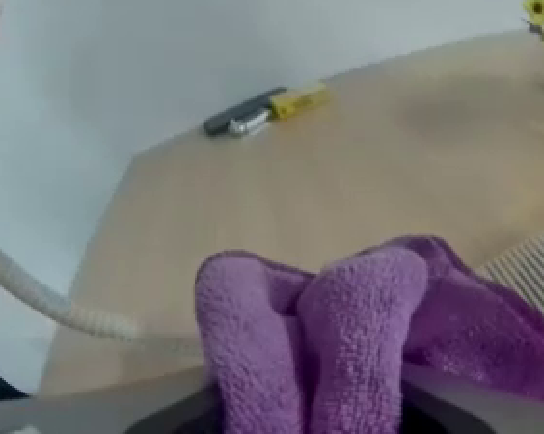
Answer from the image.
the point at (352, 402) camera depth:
6.4 cm
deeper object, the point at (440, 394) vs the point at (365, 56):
the point at (365, 56)
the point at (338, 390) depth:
6.7 cm
